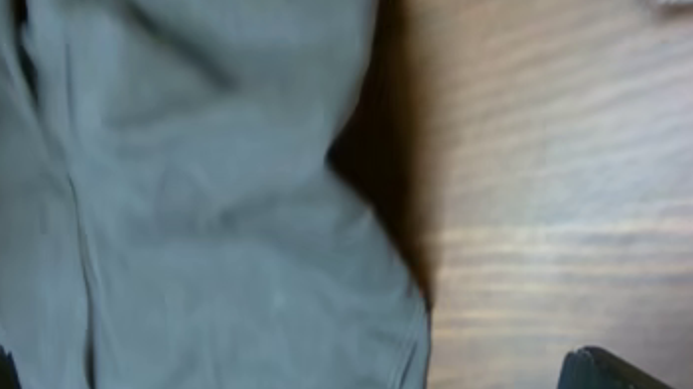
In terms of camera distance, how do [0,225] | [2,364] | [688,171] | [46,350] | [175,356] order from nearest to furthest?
[2,364] → [688,171] → [175,356] → [46,350] → [0,225]

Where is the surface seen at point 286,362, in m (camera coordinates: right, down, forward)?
(-0.035, 0.095, 0.374)

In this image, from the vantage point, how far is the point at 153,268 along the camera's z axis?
423 mm

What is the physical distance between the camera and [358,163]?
358 mm

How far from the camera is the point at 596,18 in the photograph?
305 mm

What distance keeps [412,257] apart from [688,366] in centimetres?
12.8

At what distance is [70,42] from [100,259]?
0.154 m

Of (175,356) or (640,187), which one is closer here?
(640,187)

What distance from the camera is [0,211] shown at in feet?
1.645

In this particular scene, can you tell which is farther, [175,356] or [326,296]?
[175,356]

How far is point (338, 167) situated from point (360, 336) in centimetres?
9.2

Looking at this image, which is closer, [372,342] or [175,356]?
[372,342]

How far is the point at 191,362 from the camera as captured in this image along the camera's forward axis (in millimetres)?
406

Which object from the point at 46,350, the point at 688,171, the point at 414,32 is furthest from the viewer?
the point at 46,350

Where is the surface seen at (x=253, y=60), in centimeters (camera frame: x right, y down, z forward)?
(-5.6, -8.0, 37.7)

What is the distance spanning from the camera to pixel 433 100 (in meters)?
0.340

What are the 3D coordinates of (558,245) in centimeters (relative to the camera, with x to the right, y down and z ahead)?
(9.7, 2.3, 31.1)

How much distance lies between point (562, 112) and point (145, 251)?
0.274m

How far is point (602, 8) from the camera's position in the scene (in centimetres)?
30.4

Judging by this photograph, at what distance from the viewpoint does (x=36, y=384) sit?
1.542 ft

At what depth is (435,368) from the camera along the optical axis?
33.5 centimetres

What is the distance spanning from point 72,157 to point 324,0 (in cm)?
22.7

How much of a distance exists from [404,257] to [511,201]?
0.205ft
